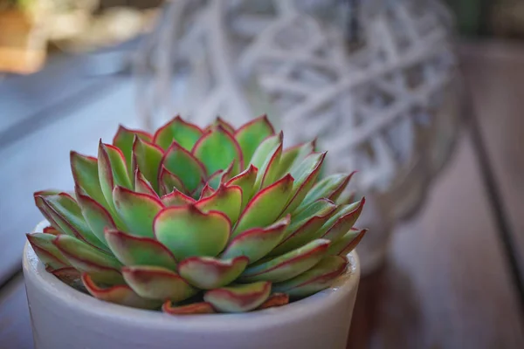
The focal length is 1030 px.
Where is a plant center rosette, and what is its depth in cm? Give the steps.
Pixel: (200, 221)
Edge pixels: (27, 236), (360, 213)
Apparent size = sqrt((360 - 27)^2 + (236 - 213)^2) = 334 px
Physical size: about 10.3 cm
Distance = focal length * physical size / apparent size = 1030 * 10.3 / 334 = 31.8 cm
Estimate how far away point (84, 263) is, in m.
0.307
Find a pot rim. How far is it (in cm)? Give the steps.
Pixel: (185, 321)
Edge pixels: (28, 295), (348, 295)
Apparent size = 348 - 28 = 320 px
Physical size: about 9.4 cm
Distance = focal length * physical size / apparent size = 1030 * 9.4 / 320 = 30.3 cm
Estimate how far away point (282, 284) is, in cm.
31.8
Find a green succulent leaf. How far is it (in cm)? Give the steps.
Pixel: (286, 263)
Edge pixels: (240, 280), (328, 246)
Apparent size = sqrt((328 - 240)^2 + (280 - 246)^2) = 94 px
Physical size: about 2.8 cm
Distance = focal length * physical size / apparent size = 1030 * 2.8 / 94 = 30.7 cm
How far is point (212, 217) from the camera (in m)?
0.301
